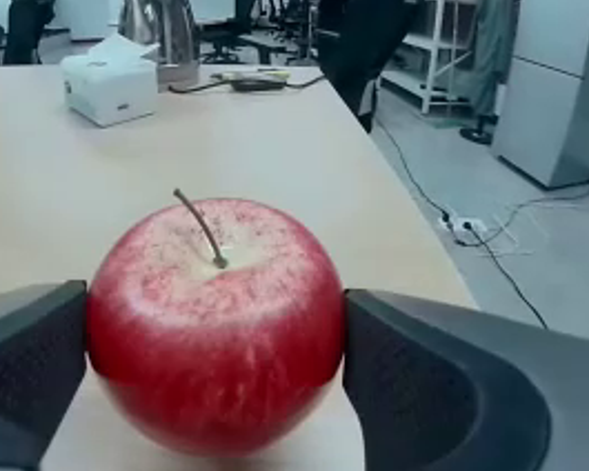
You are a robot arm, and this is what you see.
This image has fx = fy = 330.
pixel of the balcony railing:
no balcony railing in view
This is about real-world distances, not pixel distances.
Distance (the spot at pixel (170, 374), the spot at pixel (403, 101)):
134.0 inches
pixel of the red apple:
(216, 321)
